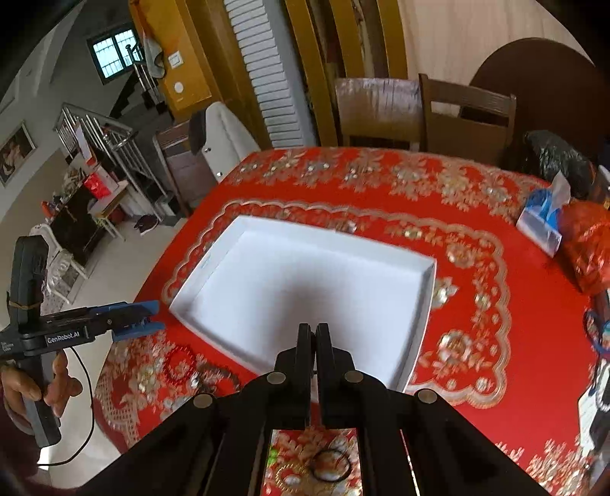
is the tray located at (x=305, y=286) nearer to camera compared to the spot at pixel (x=397, y=172)
(Y/N) Y
Need depth of the spot at pixel (x=391, y=169) from the camera. Answer in cm. 46.1
What depth does the camera see the spot at pixel (x=432, y=422) at in cm? 5.3
Please compute the straight-line distance between the tray located at (x=305, y=286) and the spot at pixel (x=238, y=158). Answer in cm. 73.8
Tell me the distance from the viewpoint to the spot at pixel (x=385, y=84). Answer in cm. 64.4
What depth does the camera see the spot at pixel (x=456, y=285) at in cm? 27.9
How far off is the spot at pixel (x=473, y=186) from whoever took this picture in cm? 38.6
Let me know the depth of the spot at pixel (x=238, y=158). Answer in cm. 83.1
